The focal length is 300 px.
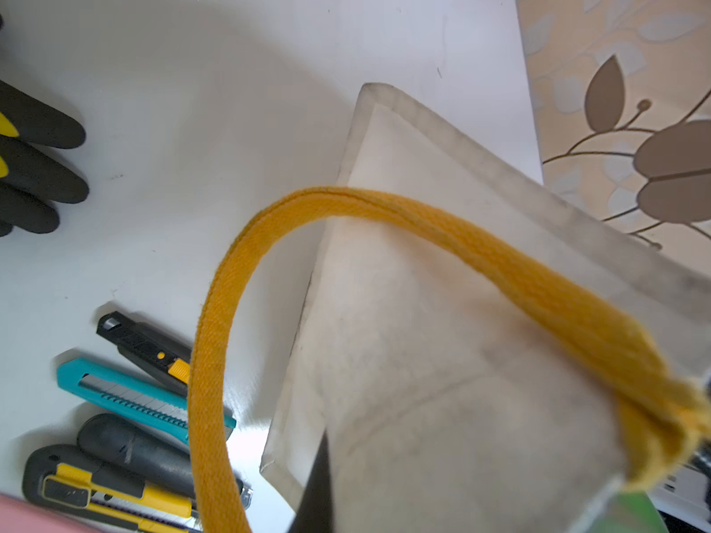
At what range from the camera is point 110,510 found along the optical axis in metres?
0.224

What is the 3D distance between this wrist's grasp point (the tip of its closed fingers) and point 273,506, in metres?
0.295

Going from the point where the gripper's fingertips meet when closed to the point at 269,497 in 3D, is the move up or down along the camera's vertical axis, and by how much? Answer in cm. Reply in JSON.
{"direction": "down", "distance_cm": 17.5}

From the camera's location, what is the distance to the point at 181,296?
0.257 meters

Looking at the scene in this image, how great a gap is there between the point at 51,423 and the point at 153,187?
18.2cm

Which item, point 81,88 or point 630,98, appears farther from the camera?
point 630,98

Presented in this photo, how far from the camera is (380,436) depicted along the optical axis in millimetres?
61

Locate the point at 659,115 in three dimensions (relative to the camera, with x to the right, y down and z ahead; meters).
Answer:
(0.485, -0.227, 0.486)

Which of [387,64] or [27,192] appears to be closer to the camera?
[27,192]

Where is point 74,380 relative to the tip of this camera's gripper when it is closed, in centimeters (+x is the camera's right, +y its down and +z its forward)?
(-20.7, 2.9, 12.1)

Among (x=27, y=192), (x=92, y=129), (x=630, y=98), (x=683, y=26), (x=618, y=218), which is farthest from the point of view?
(x=618, y=218)

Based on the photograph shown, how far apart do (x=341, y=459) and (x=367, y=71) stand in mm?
384

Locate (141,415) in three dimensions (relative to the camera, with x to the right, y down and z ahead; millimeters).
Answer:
(-174, 113, 238)

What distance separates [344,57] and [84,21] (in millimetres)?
228

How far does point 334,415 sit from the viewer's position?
0.212ft

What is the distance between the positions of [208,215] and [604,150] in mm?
675

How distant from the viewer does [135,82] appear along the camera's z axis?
0.233m

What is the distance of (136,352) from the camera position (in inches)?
9.14

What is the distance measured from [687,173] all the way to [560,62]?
0.886 ft

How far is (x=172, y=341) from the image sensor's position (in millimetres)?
247

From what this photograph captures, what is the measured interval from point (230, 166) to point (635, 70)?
25.17 inches

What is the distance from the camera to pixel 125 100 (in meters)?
0.230

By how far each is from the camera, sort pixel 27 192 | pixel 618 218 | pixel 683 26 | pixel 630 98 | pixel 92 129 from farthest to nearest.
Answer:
pixel 618 218
pixel 630 98
pixel 683 26
pixel 92 129
pixel 27 192

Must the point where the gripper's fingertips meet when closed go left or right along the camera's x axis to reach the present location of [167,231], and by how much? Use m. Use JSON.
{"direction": "left", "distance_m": 0.158}

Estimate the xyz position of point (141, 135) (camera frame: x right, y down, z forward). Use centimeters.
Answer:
(-17.4, -10.0, 23.7)

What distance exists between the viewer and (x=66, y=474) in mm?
208

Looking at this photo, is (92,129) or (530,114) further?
(530,114)
